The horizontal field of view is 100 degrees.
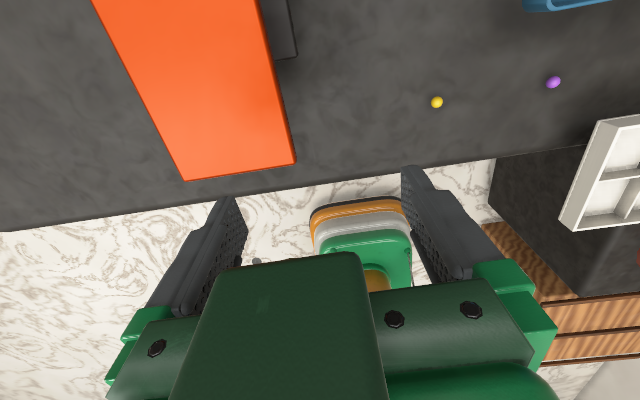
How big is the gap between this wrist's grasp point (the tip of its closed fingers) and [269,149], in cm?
9.8

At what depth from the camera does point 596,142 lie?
0.299 metres

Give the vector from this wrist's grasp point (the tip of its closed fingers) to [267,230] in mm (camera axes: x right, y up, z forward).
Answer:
(-270, -157, 1223)

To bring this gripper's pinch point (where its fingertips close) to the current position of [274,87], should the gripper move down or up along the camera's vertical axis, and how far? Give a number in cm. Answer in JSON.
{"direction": "up", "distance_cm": 8.7}

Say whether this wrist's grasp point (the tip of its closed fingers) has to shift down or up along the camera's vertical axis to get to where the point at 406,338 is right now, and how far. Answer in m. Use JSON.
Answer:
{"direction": "down", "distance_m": 0.030}

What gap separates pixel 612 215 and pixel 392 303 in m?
0.468

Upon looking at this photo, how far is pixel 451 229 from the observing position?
9.8 cm

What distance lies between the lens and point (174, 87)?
20.5 cm

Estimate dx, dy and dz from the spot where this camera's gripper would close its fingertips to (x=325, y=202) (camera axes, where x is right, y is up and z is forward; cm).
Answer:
(2.7, -1.1, 113.2)

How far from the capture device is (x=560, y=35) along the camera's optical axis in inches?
11.27

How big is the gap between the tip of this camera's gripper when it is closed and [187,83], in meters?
0.141

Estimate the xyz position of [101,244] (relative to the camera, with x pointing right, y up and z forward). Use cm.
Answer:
(-115.9, -23.6, 142.0)

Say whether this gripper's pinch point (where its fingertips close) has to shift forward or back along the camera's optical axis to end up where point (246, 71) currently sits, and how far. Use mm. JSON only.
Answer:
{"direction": "forward", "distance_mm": 41}

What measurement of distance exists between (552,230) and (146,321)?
1.172 metres

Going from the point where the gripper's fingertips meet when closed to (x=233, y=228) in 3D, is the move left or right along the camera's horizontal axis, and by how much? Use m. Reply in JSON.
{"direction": "left", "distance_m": 0.047}

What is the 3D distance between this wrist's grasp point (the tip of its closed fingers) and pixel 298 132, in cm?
20.4

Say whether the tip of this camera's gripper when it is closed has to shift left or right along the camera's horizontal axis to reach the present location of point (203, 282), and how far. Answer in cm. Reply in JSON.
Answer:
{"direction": "left", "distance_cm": 4.5}

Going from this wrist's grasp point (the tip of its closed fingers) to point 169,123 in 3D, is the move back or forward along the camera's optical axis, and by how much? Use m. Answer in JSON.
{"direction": "forward", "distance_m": 0.062}

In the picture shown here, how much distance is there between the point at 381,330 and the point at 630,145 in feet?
1.412

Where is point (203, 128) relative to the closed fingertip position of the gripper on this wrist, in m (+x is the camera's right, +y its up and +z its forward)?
(-0.096, 0.060, 0.064)
